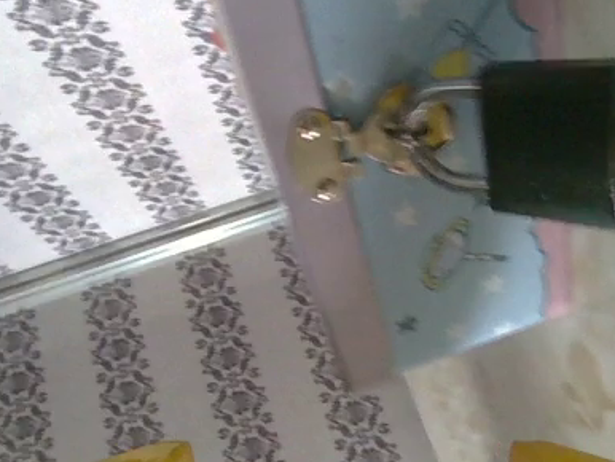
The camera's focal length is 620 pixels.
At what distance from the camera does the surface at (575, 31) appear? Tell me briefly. It's about 5.4 in away.
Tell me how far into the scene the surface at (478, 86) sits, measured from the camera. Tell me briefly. 4.8 in, roughly.
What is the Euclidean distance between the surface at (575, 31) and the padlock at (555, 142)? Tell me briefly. I get 1.6 in.
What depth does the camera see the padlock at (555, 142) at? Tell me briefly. It's 4.5 in away.
